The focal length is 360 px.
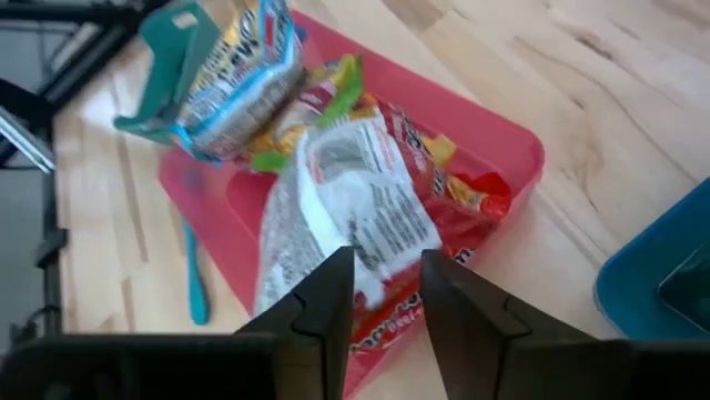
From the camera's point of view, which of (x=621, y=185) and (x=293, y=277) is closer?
(x=293, y=277)

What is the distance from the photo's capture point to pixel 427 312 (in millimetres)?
94

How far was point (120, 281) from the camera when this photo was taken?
1.300 feet

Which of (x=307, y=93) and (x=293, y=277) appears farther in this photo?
(x=307, y=93)

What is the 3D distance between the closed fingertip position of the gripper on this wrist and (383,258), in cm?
2.2

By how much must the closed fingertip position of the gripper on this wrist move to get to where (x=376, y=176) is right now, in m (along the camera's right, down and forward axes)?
(-0.002, -0.029, 0.040)

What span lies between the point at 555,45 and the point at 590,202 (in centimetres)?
12.3

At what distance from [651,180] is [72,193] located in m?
0.634

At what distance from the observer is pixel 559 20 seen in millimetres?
269

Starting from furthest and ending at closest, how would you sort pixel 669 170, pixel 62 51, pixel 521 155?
pixel 62 51 > pixel 669 170 > pixel 521 155

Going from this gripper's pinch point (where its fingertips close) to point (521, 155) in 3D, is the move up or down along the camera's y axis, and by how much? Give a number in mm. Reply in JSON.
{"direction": "up", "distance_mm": 43}

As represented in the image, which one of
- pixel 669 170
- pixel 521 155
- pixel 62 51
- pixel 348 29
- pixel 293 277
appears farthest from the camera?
pixel 62 51

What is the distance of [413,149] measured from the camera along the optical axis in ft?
0.547

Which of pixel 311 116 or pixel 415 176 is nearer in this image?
pixel 415 176

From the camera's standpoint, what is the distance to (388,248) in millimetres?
131

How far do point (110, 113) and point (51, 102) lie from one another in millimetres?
157

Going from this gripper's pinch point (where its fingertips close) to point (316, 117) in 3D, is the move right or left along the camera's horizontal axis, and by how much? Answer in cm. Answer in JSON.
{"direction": "left", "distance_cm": 3.6}

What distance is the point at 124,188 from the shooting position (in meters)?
0.446

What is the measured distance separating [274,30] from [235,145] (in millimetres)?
81

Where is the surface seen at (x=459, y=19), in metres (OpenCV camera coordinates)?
(0.089, -0.157, 0.308)

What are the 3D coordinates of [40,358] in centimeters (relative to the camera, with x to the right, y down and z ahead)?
(-3.0, 1.5, 3.4)

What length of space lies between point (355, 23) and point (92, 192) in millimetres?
403

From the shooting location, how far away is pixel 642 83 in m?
0.232

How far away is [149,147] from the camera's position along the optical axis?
451mm

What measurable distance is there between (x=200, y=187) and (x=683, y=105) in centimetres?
36.6

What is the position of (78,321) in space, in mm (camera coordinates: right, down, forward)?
(-314, 135, 406)

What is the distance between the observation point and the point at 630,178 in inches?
8.62
